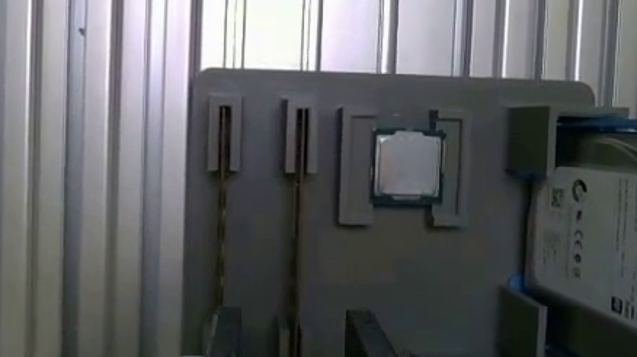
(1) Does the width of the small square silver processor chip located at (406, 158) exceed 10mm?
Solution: Yes.
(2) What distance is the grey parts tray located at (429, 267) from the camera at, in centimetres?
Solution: The range from the camera to the grey parts tray located at (429, 267) is 29.3cm.
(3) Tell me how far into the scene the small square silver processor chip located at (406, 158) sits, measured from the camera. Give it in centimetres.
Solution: In this image, the depth of the small square silver processor chip located at (406, 158) is roughly 27.9cm.
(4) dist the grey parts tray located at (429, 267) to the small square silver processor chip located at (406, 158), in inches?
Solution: From the grey parts tray located at (429, 267) to the small square silver processor chip located at (406, 158) it is 2.4in.
